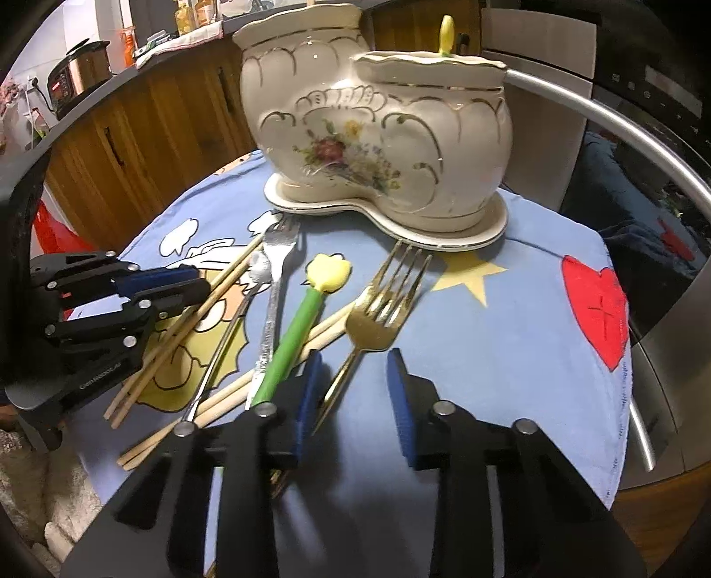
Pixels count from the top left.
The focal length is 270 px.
Operator: From where the camera is, is the gold fork the more distant one compared to the spot at pixel (363, 229)? (Use "can't see it" if it's out of view.)
Robot: No.
Operator: Where in the image can you see a silver fork? (Use "can't see it" if it's out of view.)
Robot: (278, 267)
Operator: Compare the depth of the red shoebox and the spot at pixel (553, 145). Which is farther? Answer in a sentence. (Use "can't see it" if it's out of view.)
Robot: can't see it
Operator: depth check: the spot at pixel (511, 185) beyond the spot at pixel (386, 414)?
Robot: Yes.
